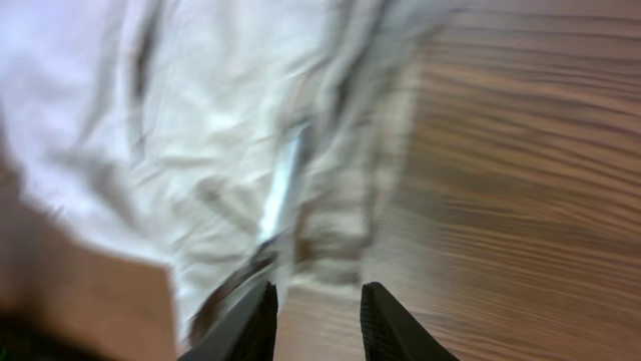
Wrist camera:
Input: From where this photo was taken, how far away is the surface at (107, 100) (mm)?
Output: Close to 255mm.
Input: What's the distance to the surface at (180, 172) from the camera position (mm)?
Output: 256mm, roughly.
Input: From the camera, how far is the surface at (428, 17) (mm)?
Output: About 173mm.
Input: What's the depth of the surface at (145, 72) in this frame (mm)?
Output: 235mm or so.
